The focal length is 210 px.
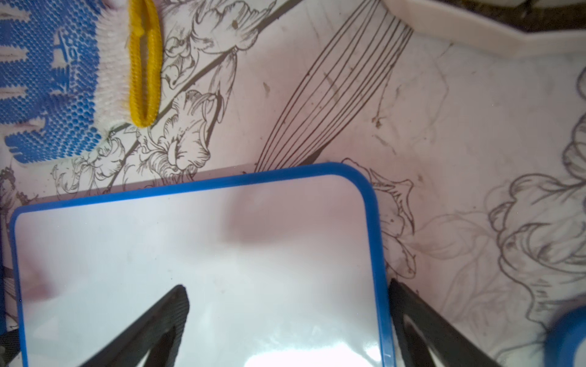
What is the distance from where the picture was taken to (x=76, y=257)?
0.536 ft

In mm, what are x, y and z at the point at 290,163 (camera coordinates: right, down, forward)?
(1, -8, 111)

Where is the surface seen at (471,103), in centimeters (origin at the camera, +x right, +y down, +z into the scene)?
(7.8, -3.0, 8.7)

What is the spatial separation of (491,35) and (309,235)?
0.339 feet

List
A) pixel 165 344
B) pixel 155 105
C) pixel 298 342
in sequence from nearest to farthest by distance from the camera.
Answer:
1. pixel 165 344
2. pixel 298 342
3. pixel 155 105

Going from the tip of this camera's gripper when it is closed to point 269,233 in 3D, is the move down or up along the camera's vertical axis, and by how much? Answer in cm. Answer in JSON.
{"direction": "up", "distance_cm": 2.3}

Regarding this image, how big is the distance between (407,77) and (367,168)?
4.2cm

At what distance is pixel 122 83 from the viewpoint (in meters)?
0.132

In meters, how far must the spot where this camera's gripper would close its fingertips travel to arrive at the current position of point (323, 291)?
0.021

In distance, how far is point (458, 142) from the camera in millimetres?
89

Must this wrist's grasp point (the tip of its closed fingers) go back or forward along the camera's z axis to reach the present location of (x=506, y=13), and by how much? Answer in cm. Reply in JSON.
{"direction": "back", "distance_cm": 1.7}

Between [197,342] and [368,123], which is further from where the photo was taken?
[197,342]

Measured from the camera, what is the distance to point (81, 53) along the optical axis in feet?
0.484

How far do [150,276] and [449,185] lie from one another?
0.183 metres

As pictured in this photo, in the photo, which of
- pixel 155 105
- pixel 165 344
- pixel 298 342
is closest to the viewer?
pixel 165 344

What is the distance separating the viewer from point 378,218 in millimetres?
98

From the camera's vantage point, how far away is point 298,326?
11.1cm

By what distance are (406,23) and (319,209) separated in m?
0.089

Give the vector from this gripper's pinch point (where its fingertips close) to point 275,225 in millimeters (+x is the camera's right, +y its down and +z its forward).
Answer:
(-7, -27, 19)

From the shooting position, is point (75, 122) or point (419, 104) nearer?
point (419, 104)

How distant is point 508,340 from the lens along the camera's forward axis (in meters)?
0.085

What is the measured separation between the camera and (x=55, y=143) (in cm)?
14.8

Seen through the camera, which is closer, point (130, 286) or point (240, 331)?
point (240, 331)

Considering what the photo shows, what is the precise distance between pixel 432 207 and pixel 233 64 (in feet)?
0.408

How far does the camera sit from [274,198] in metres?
0.114

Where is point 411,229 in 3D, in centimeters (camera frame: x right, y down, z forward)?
(5.7, 2.1, 9.5)

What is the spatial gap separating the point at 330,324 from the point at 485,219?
8.4cm
